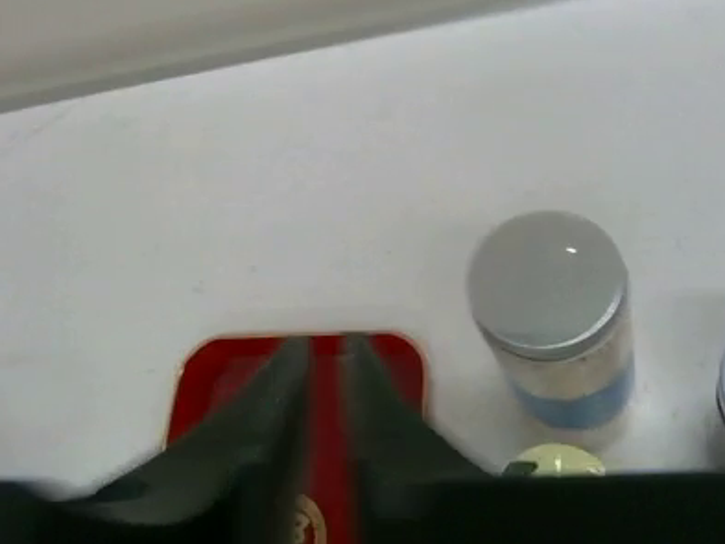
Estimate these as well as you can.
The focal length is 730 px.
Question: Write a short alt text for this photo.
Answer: Dark gripper over a few small items on a white surface.

Question: From where this photo was taken, how far away is the point at [43, 201]? Give it in cm.
Answer: about 62.7 cm

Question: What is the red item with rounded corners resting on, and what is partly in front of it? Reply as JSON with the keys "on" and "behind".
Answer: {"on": "white surface", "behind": "dark gripper fingers"}

Question: Given the point at [305, 35] and the shaker jars seen at [548, 284], return the one closer to the camera.
Answer: the shaker jars seen at [548, 284]

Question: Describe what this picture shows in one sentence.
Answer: A robot gripper's blurry dark fingers reach over a white surface holding a red item with rounded corners, a grey-lidded container with a blue band, and a partly hidden pale yellow round object.

Question: What is the Euclidean distance between the point at [672, 272] and the shaker jars seen at [548, 284]? Give it in cm.
Answer: about 17.6 cm

